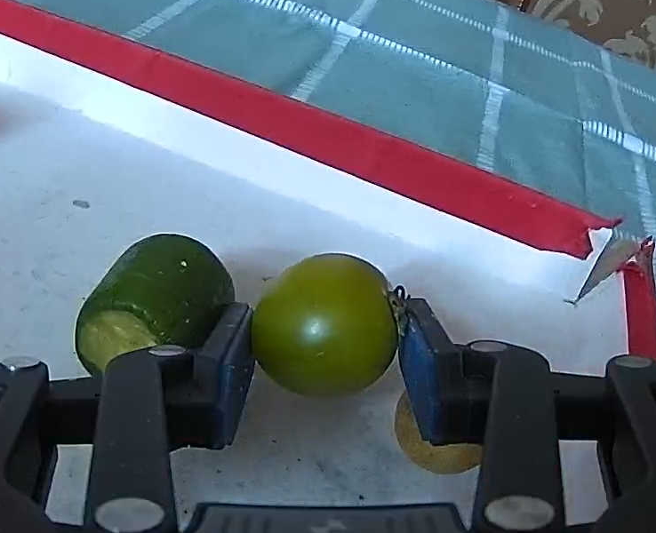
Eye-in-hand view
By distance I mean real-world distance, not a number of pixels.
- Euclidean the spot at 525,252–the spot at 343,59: 16.3 cm
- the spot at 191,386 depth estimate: 9.5 cm
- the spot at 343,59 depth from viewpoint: 33.1 cm
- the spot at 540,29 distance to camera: 45.2 cm
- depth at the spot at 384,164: 21.5 cm
